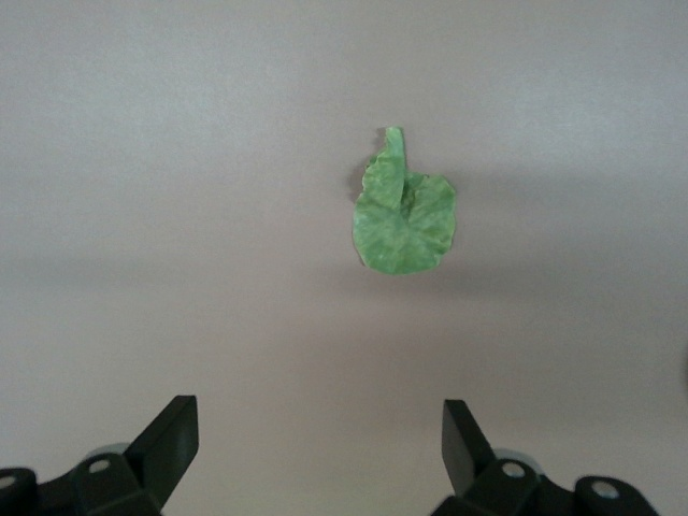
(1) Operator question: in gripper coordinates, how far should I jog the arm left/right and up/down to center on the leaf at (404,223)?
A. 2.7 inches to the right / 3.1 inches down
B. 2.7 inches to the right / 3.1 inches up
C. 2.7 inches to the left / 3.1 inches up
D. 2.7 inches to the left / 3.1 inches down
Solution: B. 2.7 inches to the right / 3.1 inches up
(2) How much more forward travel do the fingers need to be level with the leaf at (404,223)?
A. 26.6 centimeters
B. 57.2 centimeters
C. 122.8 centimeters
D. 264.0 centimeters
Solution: A. 26.6 centimeters
